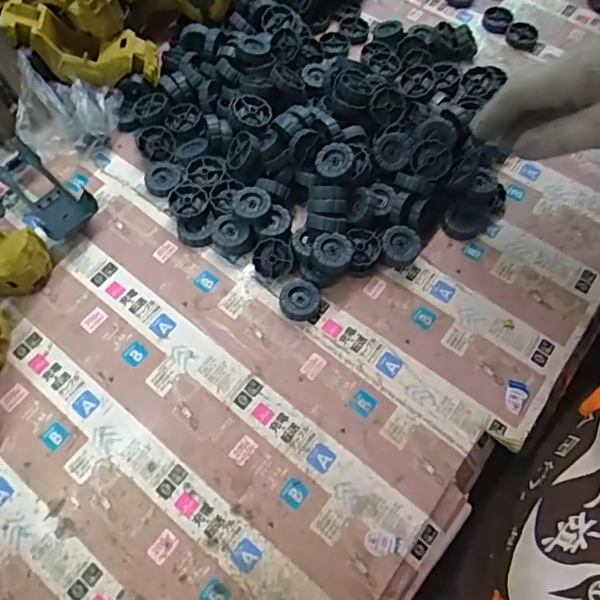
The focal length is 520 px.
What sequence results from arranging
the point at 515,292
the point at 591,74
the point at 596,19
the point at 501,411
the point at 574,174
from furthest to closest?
1. the point at 596,19
2. the point at 574,174
3. the point at 515,292
4. the point at 501,411
5. the point at 591,74

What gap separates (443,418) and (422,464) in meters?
0.045

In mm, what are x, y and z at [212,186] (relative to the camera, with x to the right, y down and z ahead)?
(-89, -115, 522)

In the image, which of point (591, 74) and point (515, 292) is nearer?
point (591, 74)

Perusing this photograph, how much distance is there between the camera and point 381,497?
42.4 cm

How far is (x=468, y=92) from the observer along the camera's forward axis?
0.605 meters

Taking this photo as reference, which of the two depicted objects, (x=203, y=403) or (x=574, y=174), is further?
(x=574, y=174)

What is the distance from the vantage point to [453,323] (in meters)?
0.489

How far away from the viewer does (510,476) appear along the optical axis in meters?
0.475

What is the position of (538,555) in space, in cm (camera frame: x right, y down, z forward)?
(15.6, 16.7, 33.7)

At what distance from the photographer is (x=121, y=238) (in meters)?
0.526

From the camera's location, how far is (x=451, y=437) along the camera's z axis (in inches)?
17.46

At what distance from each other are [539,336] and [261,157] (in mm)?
320

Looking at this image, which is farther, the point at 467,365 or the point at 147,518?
the point at 467,365

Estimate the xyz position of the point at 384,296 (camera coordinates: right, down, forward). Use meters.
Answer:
(0.082, -0.003, 0.501)

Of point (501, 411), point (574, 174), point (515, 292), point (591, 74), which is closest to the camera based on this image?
point (591, 74)

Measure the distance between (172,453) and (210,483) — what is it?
4.2 centimetres

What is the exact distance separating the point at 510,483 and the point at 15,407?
1.480 feet

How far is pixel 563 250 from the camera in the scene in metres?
0.527

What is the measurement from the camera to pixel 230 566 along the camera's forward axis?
1.323 ft

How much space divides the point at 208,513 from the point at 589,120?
1.399 feet

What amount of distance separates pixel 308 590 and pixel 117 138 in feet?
1.598

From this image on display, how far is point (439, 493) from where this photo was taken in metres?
0.426
